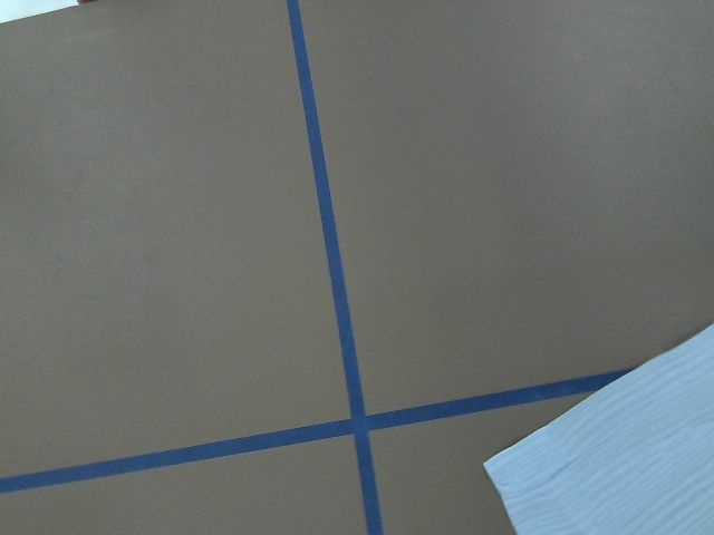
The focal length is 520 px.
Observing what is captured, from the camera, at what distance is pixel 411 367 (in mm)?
274

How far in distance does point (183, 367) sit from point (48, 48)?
217mm

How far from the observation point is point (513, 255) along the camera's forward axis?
0.987 ft

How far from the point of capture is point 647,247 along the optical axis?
12.24 inches

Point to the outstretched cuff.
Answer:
(625,467)

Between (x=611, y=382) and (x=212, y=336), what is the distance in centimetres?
21.5

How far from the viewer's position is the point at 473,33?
1.161ft

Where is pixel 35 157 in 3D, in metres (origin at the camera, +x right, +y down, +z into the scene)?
(-0.183, -0.064, 0.294)

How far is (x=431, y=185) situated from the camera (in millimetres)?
311

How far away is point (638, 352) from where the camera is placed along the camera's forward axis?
0.946 ft

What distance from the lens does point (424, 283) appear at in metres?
0.29

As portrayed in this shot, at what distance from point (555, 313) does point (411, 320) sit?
83 millimetres

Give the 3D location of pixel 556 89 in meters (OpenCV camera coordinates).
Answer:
(0.132, -0.120, 0.345)

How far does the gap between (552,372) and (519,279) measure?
5.4 centimetres

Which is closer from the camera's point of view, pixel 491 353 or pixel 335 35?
pixel 491 353

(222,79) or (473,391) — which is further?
(222,79)

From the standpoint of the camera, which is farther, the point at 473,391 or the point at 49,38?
the point at 49,38

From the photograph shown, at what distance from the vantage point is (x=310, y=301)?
281 millimetres
